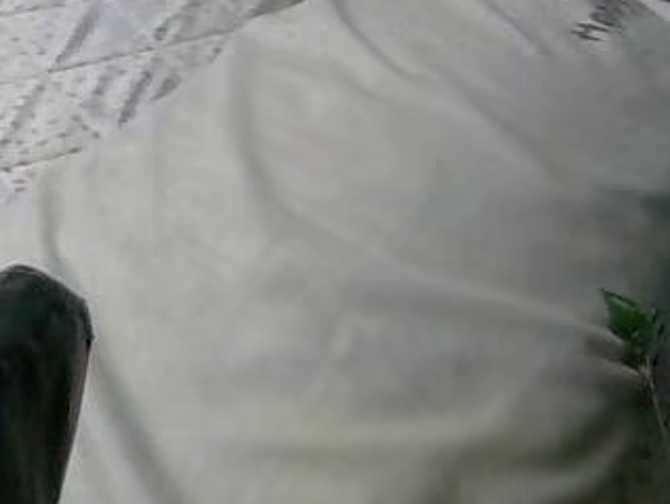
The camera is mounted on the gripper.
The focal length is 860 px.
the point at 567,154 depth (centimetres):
42.6
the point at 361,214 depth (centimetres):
37.1
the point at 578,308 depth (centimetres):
37.4
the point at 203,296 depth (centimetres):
33.8
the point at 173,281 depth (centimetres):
34.3
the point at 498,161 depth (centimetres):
40.7
